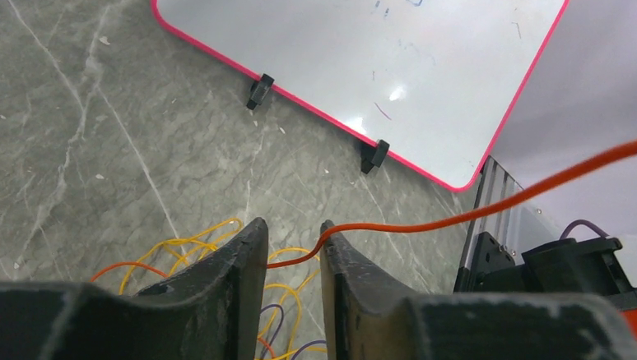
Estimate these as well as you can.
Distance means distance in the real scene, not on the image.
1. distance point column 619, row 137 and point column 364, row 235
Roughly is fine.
45 cm or so.
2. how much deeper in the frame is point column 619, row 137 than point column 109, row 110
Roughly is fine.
My estimate is 26 cm.
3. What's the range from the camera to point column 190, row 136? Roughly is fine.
Maybe 33 cm.
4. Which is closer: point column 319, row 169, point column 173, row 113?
Point column 173, row 113 is the nearer one.
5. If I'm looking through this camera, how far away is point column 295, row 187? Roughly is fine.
Close to 37 cm.
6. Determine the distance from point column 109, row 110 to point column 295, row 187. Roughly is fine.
About 18 cm apart.
